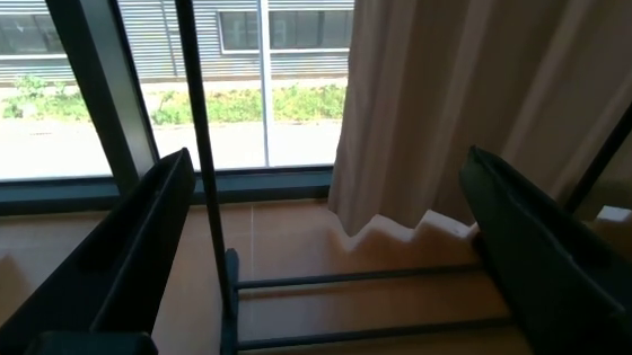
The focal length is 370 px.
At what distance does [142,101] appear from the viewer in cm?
108.5

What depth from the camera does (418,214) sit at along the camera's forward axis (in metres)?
1.074

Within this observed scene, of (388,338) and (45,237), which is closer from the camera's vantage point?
(388,338)

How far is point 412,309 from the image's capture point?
1098 mm

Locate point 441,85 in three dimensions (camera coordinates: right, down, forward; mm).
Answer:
(295, -218, 870)

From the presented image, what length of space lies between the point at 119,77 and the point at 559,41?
107.4cm

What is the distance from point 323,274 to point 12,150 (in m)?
1.121

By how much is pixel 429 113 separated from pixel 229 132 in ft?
2.269

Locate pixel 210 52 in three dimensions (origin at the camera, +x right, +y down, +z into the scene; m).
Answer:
(-0.324, -0.385, 1.111)

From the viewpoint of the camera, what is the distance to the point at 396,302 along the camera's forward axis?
1.114 meters

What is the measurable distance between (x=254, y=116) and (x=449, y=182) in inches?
26.22

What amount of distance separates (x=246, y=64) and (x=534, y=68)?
31.13 inches

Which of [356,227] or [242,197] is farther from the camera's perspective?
[242,197]

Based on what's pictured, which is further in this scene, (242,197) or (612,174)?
(242,197)

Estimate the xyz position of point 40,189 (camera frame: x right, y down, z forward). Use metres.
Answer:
(-0.984, 0.045, 1.261)

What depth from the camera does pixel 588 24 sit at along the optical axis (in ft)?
2.820

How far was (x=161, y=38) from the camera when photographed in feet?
3.304

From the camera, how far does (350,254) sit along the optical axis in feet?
4.150

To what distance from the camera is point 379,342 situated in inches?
39.77

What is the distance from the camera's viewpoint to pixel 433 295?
1138 millimetres

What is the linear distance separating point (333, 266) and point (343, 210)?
0.230 m
